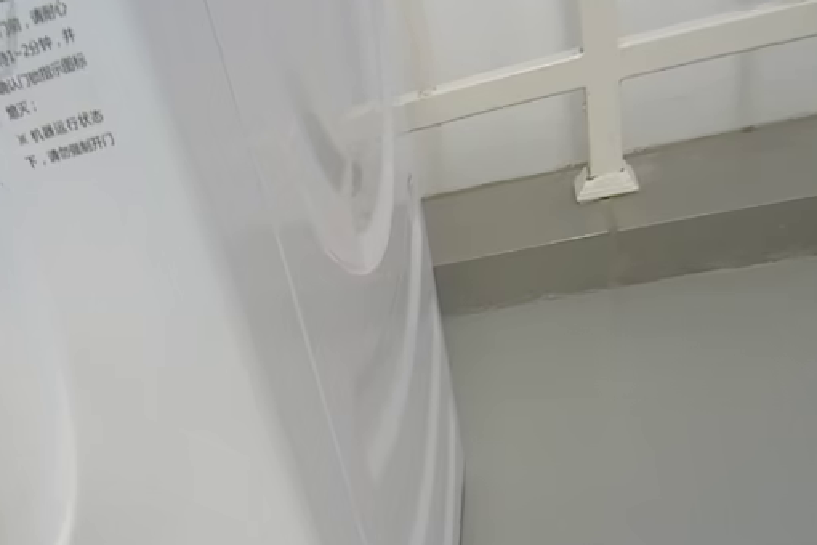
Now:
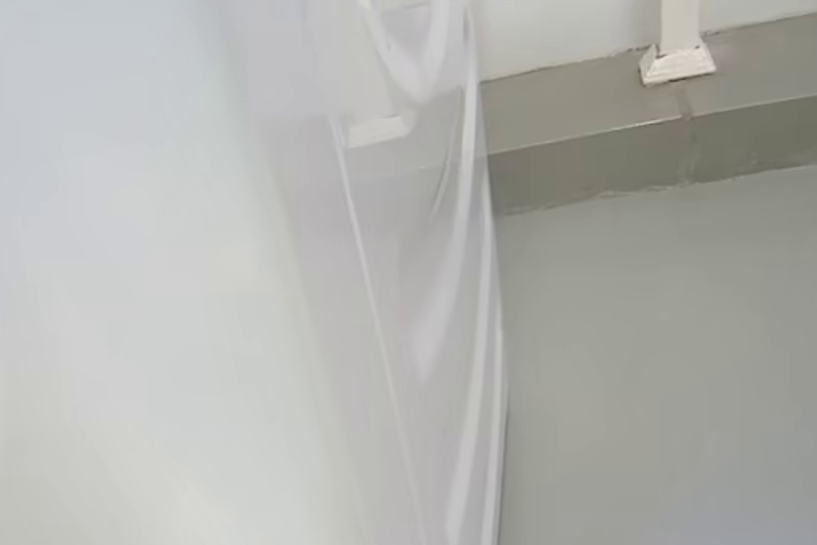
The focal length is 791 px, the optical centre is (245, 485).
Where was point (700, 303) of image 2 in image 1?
[630, 391]
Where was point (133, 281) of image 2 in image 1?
[176, 428]
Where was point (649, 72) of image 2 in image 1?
[581, 192]
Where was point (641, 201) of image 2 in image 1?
[582, 300]
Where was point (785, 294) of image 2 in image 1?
[701, 382]
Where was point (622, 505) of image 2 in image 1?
out of view
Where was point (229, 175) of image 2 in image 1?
[238, 370]
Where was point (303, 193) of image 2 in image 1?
[283, 373]
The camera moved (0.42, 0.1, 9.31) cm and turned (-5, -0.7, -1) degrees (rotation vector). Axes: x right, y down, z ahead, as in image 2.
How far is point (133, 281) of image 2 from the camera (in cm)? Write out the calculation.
Match in image 1: (176, 428)
Lens distortion: small
With the camera's turn undone = (176, 428) rotated by (5, 0.7, 1) degrees = (187, 357)
Shift in y = 357 - 281 = 76 px
Pixels from centre = 357 - 485 = -128 px
Depth = (focal length * move down - pixels from centre * move ahead) / shift = (791 * 0.1 - (-128) * 9.31) / 76 = (79.1 - (-1191.68)) / 76 = 1270.78 / 76 = 16.7 cm
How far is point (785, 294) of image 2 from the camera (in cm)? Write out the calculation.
Match in image 1: (701, 382)
Lens distortion: too large to triangulate
Estimated depth ≈ 61.6 cm
